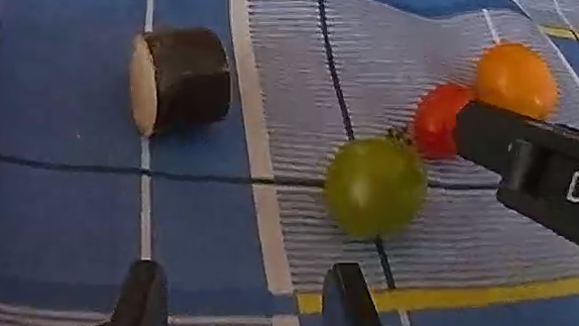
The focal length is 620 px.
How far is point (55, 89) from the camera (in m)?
0.22
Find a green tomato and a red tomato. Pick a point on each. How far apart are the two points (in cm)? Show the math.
Green tomato: at (377, 176), depth ≈ 18.7 cm
Red tomato: at (439, 107), depth ≈ 22.5 cm
Offset in the image plane ≈ 3.9 cm
Depth offset = 22.5 − 18.7 = 3.8 cm
Distance = √(offset in the image plane² + depth offset²) = √(3.9² + 3.8²) = 5.4 cm
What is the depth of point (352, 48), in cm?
26.4
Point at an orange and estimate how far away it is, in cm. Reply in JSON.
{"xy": [511, 75], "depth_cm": 24.4}
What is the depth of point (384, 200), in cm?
18.6
